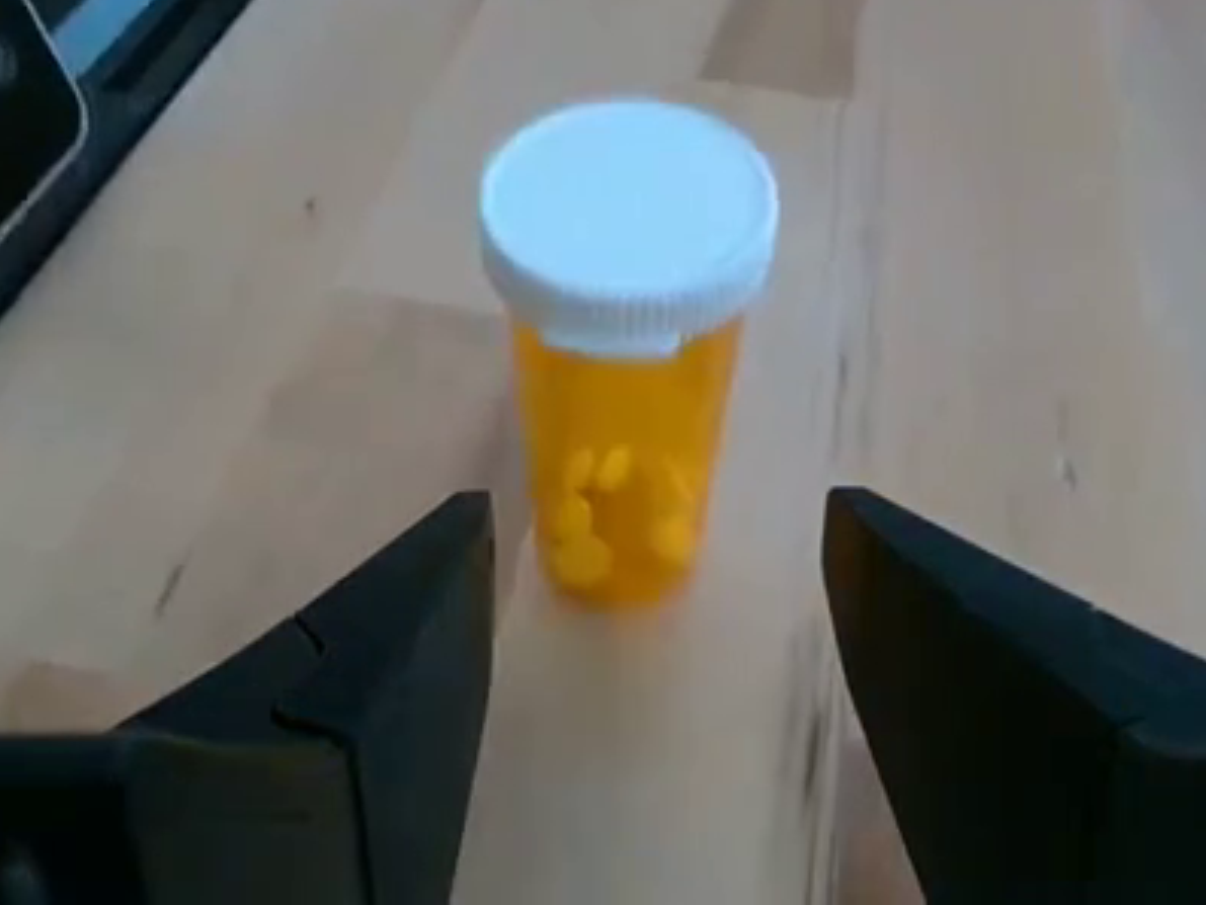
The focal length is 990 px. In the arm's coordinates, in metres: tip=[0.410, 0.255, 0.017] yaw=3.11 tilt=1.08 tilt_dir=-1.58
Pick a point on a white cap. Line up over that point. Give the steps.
White cap: pixel (627, 186)
Where the gripper would land: (678, 528)
Gap right in the picture ≈ -0.005 m
Gap up in the picture ≈ 0.012 m
Picture right, in the arm's axes = (cos(yaw), sin(yaw)) = (cos(3.11), sin(3.11)) = (-1.000, 0.032)
Picture up, in the arm's axes = (-sin(yaw), cos(yaw)) = (-0.032, -1.000)
Move = gap right · picture right + gap up · picture up = -0.005 · (-1.000, 0.032) + 0.012 · (-0.032, -1.000) = (0.005, -0.012) m
Target = tip + move = (0.410, 0.255) + (0.005, -0.012) = (0.415, 0.243) m
Length of the move = √(0.005² + (-0.012)²) = 0.013 m
Lined up to begin with (within 0.02 m)? 0.013 < 0.02, so yes
